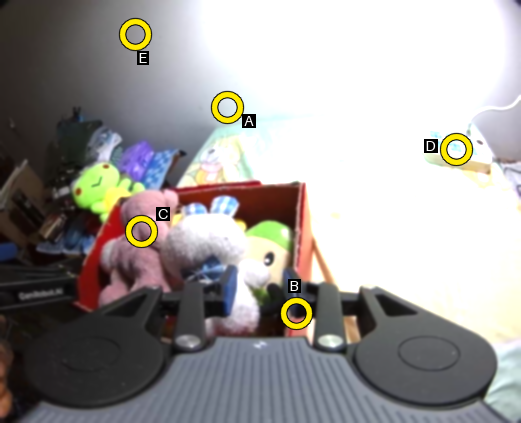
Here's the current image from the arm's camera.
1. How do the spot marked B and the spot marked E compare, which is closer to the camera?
the spot marked B
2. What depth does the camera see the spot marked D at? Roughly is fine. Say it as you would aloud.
fourteen inches
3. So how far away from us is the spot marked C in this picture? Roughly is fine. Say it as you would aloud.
nine inches
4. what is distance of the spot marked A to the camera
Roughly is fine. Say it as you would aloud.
twenty-five inches
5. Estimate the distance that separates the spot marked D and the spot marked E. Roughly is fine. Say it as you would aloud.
thirty-three inches
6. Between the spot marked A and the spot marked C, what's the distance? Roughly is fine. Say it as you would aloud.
twenty inches
